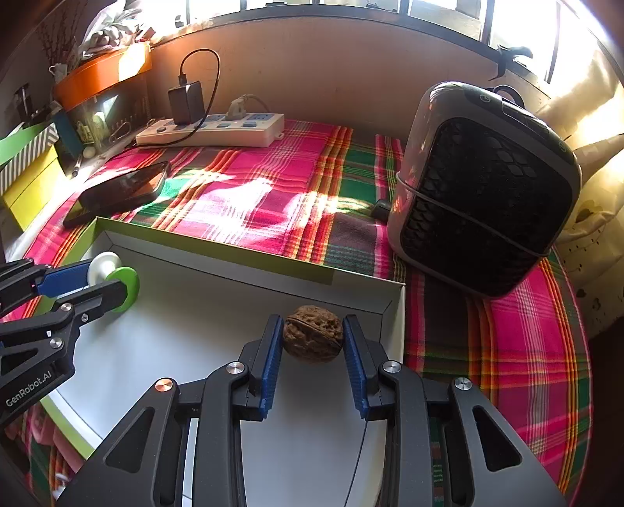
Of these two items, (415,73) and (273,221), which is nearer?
(273,221)

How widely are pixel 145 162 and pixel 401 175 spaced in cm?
34.1

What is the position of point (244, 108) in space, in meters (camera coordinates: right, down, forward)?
(-0.100, -0.233, 0.301)

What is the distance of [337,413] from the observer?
0.106 m

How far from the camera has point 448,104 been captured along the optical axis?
0.086 meters

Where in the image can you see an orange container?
(105,74)

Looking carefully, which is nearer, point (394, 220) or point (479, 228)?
point (479, 228)

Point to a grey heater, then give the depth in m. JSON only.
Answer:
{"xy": [487, 191], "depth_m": 0.098}

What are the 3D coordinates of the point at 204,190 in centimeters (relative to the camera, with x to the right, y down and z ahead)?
(-10.6, -7.1, 21.5)

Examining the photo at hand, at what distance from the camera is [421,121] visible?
0.352 feet

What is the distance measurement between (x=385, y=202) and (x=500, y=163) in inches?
4.78

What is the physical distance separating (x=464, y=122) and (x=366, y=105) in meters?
0.310

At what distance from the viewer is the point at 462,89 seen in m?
0.080

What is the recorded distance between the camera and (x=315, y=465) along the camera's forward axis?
0.088 meters

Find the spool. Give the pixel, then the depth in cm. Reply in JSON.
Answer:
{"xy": [113, 275], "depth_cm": 11.6}

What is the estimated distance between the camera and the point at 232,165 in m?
0.248

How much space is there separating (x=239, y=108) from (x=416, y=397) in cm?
37.2

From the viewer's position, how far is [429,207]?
0.407 feet

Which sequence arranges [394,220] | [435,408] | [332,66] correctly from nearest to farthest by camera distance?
[435,408] → [394,220] → [332,66]

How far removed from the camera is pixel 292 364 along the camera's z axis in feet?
0.400

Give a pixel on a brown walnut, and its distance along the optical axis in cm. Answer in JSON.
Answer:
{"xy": [312, 334], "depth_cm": 10.2}
